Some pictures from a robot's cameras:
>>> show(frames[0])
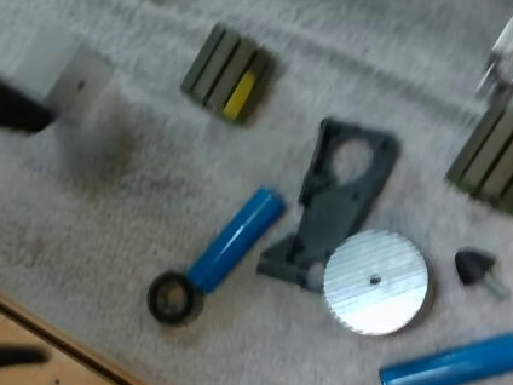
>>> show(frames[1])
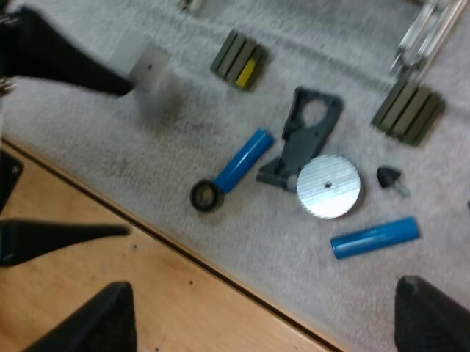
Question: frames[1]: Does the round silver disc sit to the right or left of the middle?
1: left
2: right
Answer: 2: right

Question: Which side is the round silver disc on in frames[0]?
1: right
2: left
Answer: 1: right

